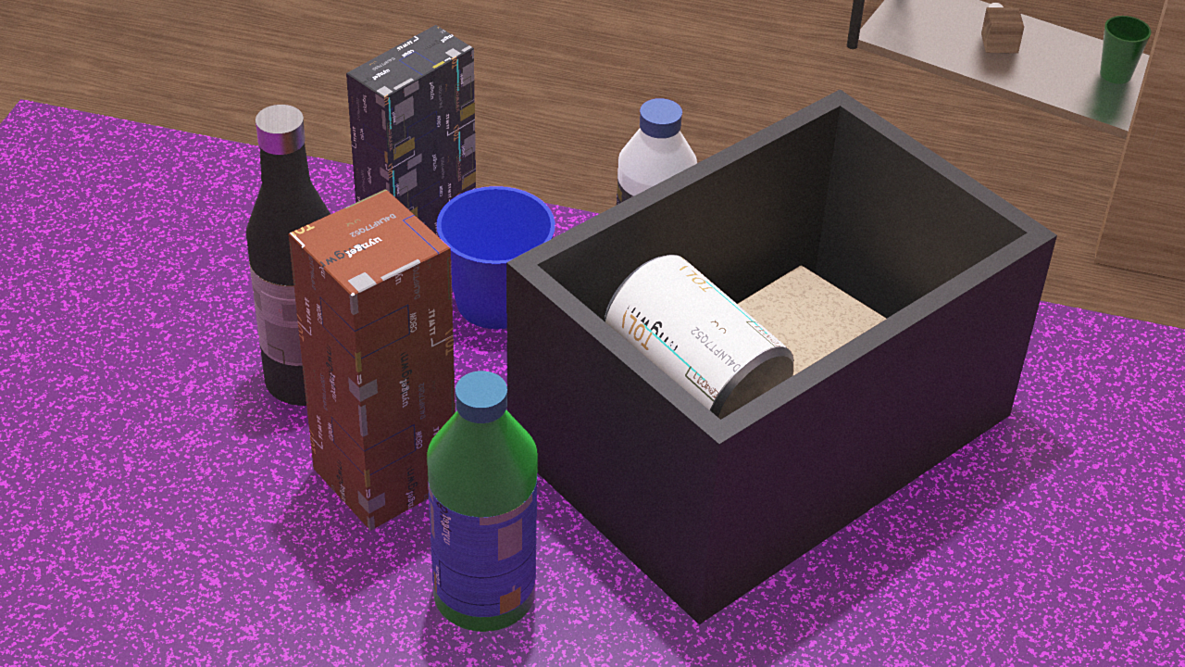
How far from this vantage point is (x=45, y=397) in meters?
1.35

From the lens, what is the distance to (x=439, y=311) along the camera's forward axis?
1.19m

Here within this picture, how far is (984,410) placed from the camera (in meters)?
1.33

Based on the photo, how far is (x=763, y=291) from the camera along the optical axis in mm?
1363

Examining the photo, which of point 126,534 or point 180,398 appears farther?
point 180,398

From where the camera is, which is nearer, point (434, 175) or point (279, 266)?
point (279, 266)

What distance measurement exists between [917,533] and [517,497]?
0.994 feet

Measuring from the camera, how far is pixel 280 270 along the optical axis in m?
1.26

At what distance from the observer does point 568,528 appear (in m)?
1.28

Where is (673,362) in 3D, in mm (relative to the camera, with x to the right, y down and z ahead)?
(51, 18, 1204)

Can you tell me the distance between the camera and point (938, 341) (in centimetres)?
122.1

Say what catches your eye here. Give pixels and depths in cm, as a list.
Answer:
- bottle (482, 509): 113.4 cm
- box (415, 123): 136.9 cm

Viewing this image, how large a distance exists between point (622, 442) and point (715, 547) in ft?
0.29

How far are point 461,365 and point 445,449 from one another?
26.2 centimetres

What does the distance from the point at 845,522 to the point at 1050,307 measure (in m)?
0.28

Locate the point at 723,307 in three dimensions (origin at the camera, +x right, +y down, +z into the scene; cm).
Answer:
(8.3, -1.7, 121.4)

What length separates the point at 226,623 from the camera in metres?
1.21

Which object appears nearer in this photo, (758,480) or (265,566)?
(758,480)
